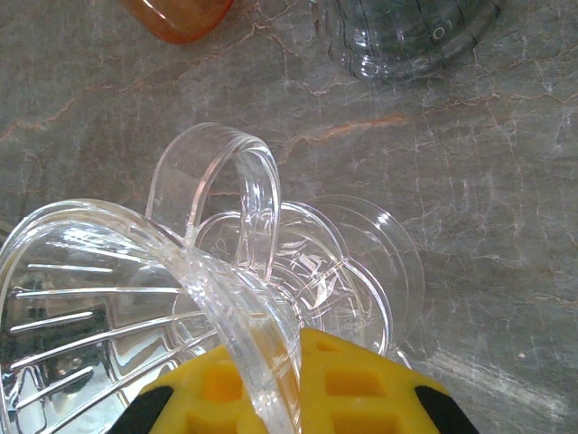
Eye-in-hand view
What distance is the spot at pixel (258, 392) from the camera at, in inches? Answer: 2.4 in.
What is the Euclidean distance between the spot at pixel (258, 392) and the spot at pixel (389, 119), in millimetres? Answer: 198 mm.
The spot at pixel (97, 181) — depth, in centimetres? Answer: 34.5 cm.
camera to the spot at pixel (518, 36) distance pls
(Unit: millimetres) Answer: 193 mm.
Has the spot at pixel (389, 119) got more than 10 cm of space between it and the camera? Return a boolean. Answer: True
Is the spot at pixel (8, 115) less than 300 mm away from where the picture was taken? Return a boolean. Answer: False
